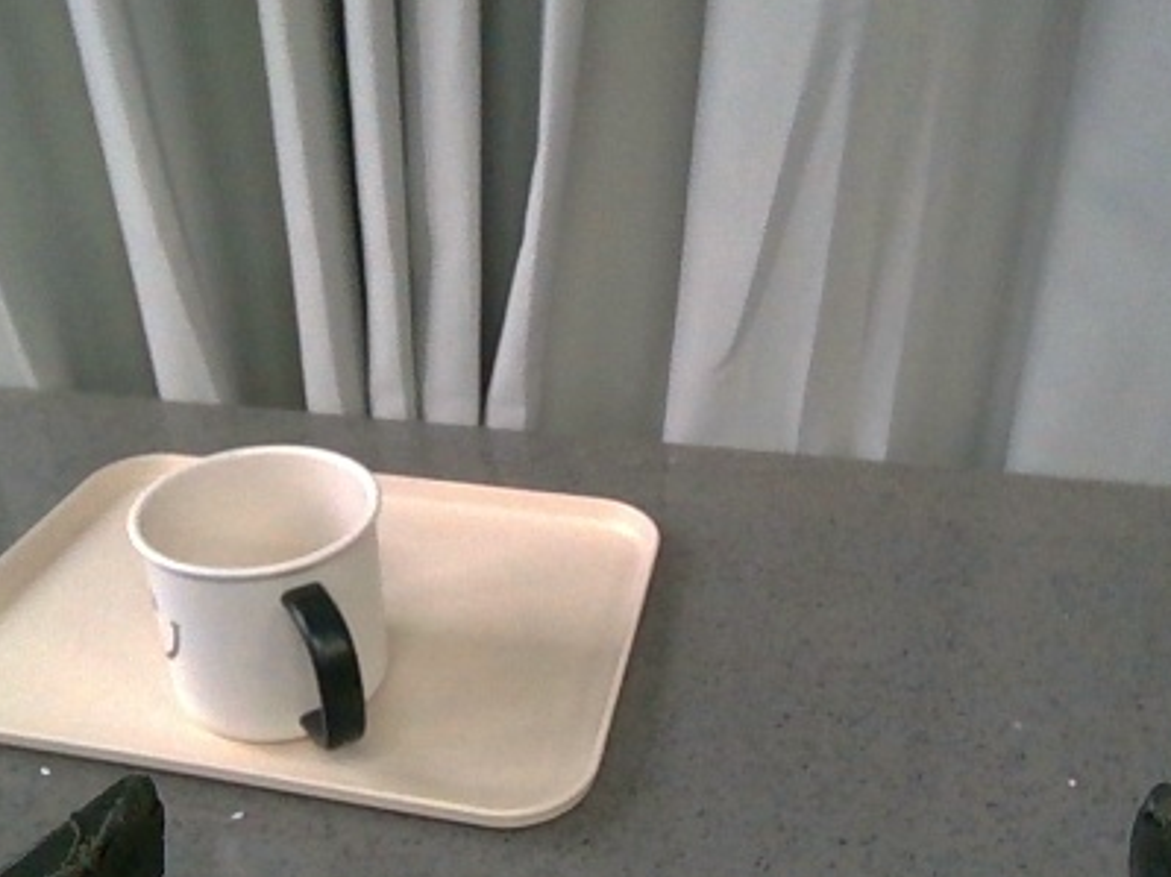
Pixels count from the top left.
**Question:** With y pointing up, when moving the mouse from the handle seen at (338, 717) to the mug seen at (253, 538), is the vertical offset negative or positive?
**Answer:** positive

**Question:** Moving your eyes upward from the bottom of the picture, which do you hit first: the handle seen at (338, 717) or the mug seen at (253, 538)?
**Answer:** the handle

